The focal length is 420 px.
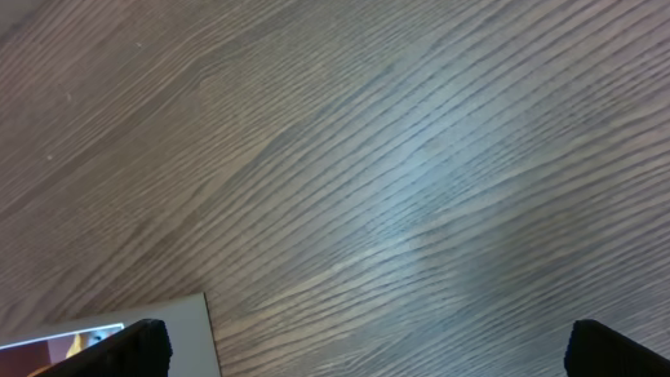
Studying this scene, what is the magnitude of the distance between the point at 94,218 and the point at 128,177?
5.6 centimetres

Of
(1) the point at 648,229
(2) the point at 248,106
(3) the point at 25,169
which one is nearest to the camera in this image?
(1) the point at 648,229

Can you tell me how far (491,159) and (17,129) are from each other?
471mm

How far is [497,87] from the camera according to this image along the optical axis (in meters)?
0.305

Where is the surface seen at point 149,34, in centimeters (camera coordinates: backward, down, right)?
(-40.3, -14.5, -17.4)

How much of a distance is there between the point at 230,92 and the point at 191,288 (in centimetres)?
17.9

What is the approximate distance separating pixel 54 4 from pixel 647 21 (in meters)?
0.529

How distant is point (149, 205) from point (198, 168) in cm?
6.3

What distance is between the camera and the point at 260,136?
0.366 metres

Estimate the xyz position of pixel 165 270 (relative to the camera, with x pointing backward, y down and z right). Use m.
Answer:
(-0.394, 0.075, -0.154)

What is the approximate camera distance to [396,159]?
1.077ft

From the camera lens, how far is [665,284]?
0.269 metres

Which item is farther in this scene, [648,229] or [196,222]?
[196,222]

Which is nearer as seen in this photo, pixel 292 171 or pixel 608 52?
pixel 608 52

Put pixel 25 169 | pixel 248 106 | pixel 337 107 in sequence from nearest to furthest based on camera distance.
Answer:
pixel 337 107 → pixel 248 106 → pixel 25 169

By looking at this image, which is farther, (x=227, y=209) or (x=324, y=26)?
(x=227, y=209)

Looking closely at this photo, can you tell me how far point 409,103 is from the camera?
326mm

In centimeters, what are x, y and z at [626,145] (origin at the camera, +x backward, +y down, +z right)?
(-27.8, -3.0, 20.4)

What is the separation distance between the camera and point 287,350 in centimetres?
35.5

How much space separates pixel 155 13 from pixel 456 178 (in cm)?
31.5

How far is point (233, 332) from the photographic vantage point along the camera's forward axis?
14.61 inches

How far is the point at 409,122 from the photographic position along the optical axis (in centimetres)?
32.5

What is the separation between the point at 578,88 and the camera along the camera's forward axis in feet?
0.945
